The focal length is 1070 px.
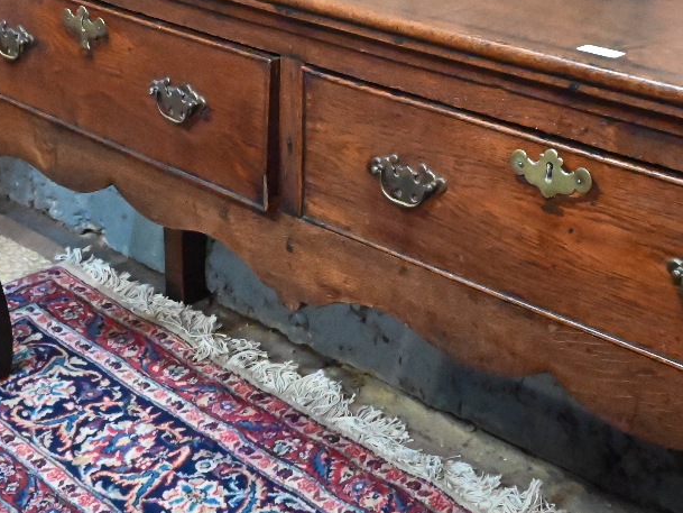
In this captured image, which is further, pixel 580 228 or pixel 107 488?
pixel 107 488

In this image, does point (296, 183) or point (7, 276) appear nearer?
point (296, 183)

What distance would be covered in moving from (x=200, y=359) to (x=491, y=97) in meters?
1.20

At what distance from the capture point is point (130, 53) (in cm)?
137

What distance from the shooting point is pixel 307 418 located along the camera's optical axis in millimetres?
1937

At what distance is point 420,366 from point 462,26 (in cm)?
105

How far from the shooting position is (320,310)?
2143 millimetres

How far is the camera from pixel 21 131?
5.33 ft

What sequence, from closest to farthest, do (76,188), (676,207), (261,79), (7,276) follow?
(676,207), (261,79), (76,188), (7,276)

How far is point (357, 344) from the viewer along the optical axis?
2.10 metres

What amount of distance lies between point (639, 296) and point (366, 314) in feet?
3.54

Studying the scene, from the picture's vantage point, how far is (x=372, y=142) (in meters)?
1.16

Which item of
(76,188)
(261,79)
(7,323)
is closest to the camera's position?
(261,79)

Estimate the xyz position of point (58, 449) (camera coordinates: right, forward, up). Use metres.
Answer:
(-0.47, 1.82, -0.32)

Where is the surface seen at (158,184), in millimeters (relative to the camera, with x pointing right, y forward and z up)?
(-241, 1431, 95)

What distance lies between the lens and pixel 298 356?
2153mm

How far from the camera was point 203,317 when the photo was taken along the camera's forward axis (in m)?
2.24

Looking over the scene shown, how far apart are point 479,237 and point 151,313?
50.1 inches

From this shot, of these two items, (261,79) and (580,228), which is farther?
(261,79)

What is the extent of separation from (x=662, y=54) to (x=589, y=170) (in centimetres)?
13

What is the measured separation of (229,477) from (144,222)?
82 centimetres

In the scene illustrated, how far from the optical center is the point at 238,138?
1.28 meters

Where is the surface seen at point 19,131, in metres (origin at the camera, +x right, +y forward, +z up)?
(-0.48, 1.63, 0.19)
